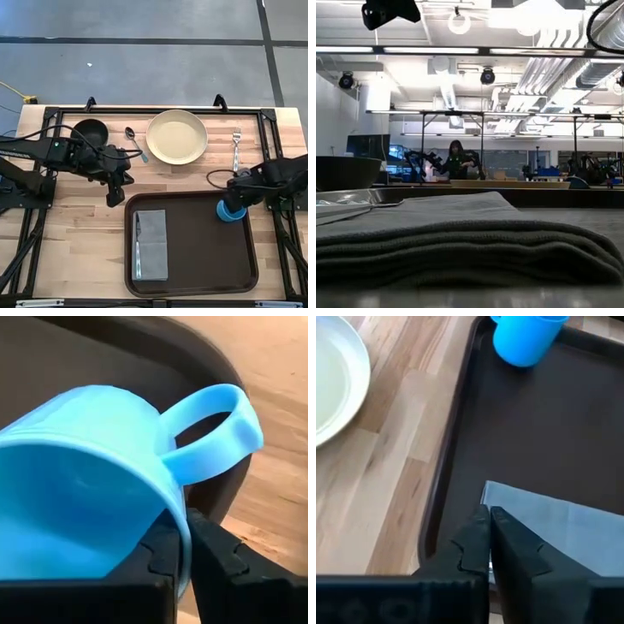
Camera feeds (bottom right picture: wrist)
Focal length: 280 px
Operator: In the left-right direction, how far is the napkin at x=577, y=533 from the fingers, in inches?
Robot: Right by 5.2in
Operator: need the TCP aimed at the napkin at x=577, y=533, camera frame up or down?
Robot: Down
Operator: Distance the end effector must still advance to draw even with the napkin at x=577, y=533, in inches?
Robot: 8.3in
